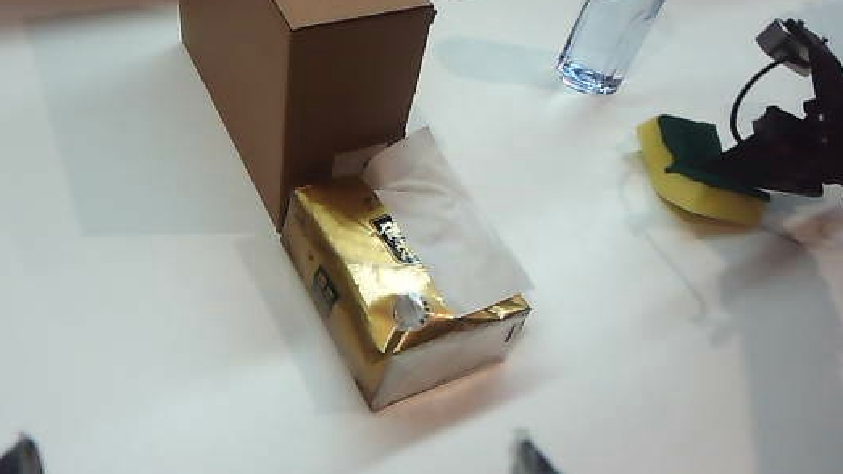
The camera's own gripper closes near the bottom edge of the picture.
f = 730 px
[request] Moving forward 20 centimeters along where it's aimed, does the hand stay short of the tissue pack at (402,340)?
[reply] Yep
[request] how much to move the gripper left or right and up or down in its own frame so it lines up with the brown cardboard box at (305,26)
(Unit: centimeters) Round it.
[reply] Aligning the claw with the brown cardboard box at (305,26) in the gripper's frame takes 2 centimeters left and 4 centimeters down.
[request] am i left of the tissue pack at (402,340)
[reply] Yep
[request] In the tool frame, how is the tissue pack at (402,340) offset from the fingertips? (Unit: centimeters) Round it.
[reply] Using the gripper's own axes, the move from the fingertips to the tissue pack at (402,340) is 4 centimeters right, 19 centimeters down and 24 centimeters forward.
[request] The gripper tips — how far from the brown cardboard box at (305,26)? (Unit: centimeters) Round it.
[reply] The fingertips are 32 centimeters from the brown cardboard box at (305,26).
